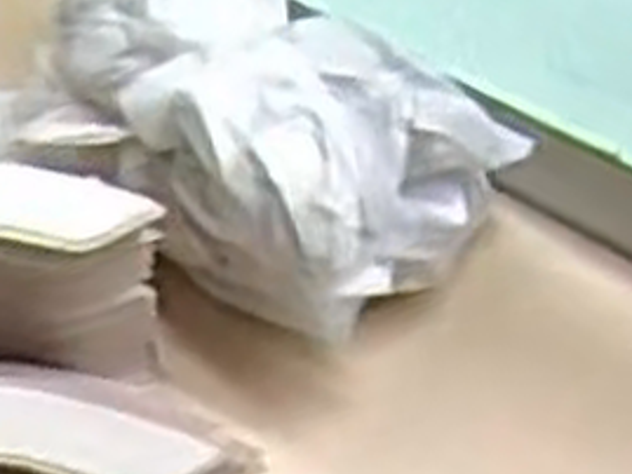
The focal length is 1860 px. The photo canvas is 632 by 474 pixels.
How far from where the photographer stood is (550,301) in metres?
0.608

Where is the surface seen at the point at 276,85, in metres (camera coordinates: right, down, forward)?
(-0.012, -0.044, 0.540)

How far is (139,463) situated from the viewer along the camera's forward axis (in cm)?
49.8

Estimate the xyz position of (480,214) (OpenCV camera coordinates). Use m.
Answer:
(0.054, -0.007, 0.626)

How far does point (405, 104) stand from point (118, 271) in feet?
0.346

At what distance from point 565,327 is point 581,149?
0.208ft

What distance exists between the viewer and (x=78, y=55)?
1.891 ft

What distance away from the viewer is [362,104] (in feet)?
1.813

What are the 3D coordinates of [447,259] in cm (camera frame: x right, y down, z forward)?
(4.1, 0.7, 59.6)

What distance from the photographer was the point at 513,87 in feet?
2.139

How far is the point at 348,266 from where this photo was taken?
530 mm

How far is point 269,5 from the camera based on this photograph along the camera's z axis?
58.2 cm

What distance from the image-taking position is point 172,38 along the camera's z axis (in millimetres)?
554

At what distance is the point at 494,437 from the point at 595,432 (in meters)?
0.033

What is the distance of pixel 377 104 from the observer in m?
0.558
